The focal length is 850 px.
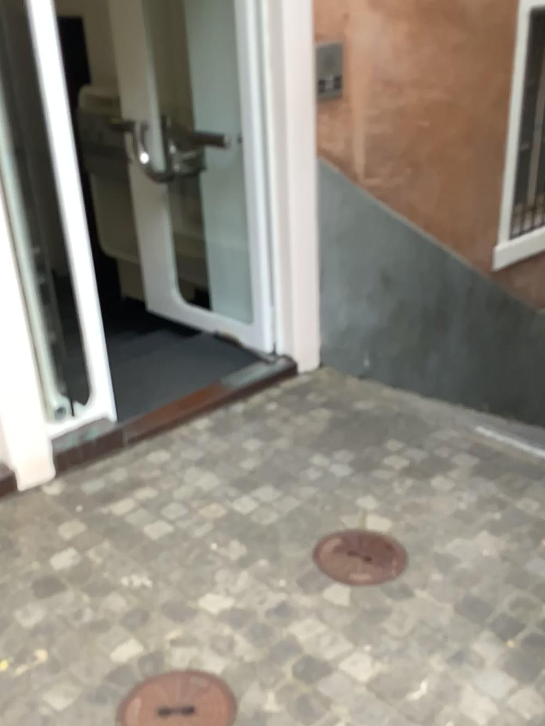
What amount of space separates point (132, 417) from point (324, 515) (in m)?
1.03

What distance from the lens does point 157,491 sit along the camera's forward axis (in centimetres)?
315

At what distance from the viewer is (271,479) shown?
3.22 metres

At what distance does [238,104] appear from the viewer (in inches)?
148

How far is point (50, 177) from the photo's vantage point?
3.05 metres

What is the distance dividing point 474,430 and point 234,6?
6.58ft

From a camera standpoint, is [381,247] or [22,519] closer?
[22,519]

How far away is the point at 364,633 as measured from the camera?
2391 millimetres

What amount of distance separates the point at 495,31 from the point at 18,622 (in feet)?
12.2

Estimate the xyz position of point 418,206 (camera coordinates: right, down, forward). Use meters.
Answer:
(0.74, -0.80, 4.38)

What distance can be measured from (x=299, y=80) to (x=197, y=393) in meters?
1.38

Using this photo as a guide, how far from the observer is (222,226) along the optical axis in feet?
13.7

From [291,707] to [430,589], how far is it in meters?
0.64

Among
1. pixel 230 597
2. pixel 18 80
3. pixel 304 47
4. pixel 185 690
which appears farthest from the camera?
pixel 304 47

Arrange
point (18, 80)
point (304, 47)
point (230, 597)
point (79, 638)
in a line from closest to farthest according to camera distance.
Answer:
point (79, 638)
point (230, 597)
point (18, 80)
point (304, 47)

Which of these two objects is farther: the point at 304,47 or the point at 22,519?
the point at 304,47

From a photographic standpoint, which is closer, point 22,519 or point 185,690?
point 185,690

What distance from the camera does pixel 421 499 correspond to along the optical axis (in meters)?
3.07

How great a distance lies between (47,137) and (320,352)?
1.72 meters

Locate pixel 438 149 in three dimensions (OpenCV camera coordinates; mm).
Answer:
(841, -1082, 4379)

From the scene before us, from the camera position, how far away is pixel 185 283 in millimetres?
4717

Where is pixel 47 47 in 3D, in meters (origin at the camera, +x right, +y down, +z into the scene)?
(-0.74, -1.03, 2.86)

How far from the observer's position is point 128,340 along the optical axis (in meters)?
4.65
